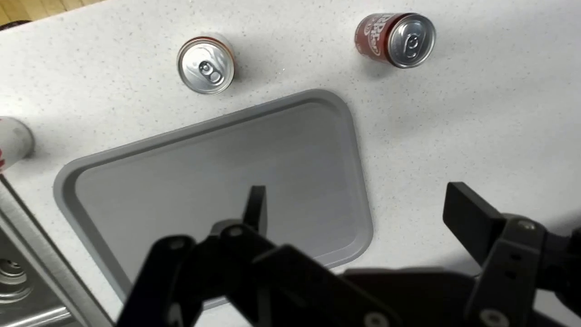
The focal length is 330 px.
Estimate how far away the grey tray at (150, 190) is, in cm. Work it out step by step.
Real size ≈ 41.1 cm
Opposite edges: (87, 247), (361, 166)
Size in pixels = √((361 - 87)² + (247 - 166)²) = 286 px
Distance from the camera = focal length × real size / size in pixels = 330 × 41.1 / 286 = 47.4 cm
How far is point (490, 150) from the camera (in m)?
0.546
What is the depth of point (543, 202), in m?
0.612
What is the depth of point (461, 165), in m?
0.548
